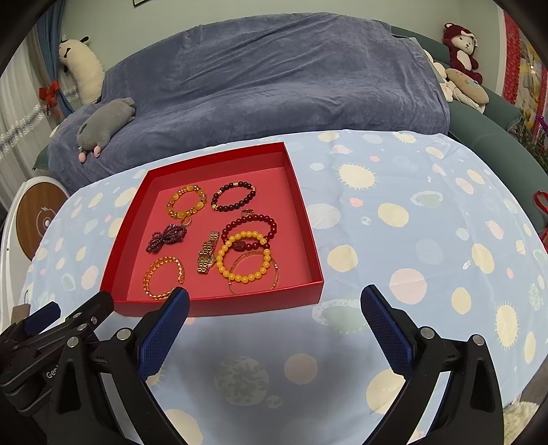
depth to the spot at (184, 344) ... 7.2 inches
the spot at (135, 304)/the spot at (121, 265) closer to camera ... the spot at (135, 304)
the spot at (244, 390) ↔ the spot at (275, 407) distance ... 1.3 inches
